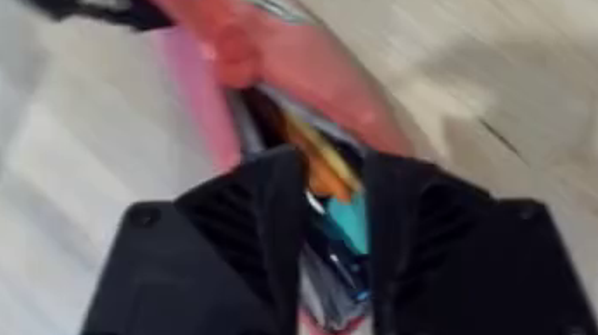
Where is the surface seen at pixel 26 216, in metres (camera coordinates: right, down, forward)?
(-0.187, 0.033, 0.449)

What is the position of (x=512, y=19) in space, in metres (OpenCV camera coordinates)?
(0.124, -0.086, 0.357)

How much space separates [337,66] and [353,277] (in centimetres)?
11.7

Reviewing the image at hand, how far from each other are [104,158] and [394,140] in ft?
0.694

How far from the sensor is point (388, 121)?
319 mm

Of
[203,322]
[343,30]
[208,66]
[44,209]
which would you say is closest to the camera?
[203,322]

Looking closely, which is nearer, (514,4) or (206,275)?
(206,275)

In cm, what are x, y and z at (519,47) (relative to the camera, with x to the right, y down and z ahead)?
(12.8, -7.0, 35.8)

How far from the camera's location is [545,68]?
0.357 meters

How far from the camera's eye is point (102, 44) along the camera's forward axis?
1.373ft

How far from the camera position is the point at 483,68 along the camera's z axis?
1.197 feet

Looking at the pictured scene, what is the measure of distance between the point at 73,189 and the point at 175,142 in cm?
8.1

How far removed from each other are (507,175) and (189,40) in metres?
0.198

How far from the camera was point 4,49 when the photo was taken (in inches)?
17.16

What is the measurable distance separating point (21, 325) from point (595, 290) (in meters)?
0.380

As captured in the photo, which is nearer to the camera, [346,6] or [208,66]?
[208,66]

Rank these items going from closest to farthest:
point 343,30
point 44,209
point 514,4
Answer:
point 514,4 < point 343,30 < point 44,209

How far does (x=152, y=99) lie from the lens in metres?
0.416

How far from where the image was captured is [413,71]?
1.228ft

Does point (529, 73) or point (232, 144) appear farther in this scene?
point (529, 73)

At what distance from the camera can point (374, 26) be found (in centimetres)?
37.6

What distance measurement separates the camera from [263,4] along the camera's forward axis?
1.128 ft

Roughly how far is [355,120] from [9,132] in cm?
26.6
